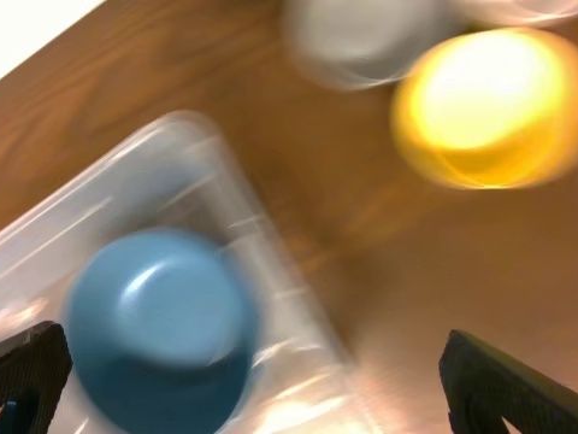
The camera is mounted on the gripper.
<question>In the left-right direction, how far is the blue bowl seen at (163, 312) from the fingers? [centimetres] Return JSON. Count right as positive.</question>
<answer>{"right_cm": -8.3}</answer>
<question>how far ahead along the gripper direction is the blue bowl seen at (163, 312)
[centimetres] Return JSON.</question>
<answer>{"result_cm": 22.5}</answer>
